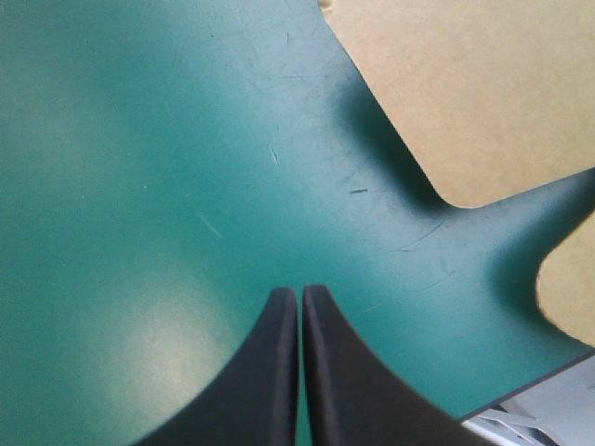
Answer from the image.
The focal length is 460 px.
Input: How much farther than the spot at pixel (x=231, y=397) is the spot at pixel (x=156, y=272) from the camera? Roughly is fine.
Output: 20 cm
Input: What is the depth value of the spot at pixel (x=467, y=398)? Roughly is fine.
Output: 25 cm
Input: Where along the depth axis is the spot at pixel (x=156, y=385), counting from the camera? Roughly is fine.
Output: 27 cm
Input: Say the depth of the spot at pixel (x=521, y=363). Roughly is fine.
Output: 25 cm
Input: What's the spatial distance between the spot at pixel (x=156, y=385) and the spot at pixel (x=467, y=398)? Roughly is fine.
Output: 17 cm
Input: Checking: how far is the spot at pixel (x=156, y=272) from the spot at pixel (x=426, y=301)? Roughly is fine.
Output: 16 cm
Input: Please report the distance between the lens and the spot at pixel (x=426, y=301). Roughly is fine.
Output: 25 cm
